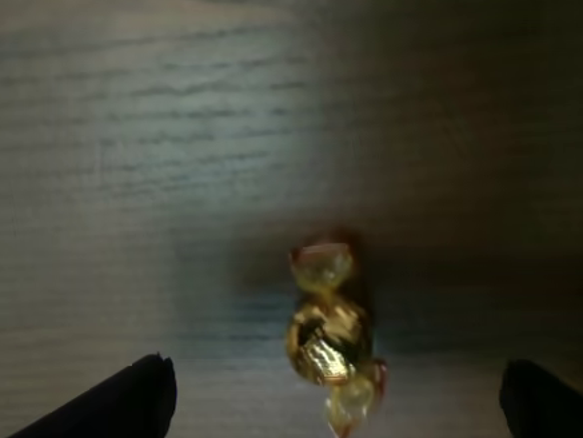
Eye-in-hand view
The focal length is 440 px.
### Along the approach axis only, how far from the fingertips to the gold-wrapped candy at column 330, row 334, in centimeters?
0.7

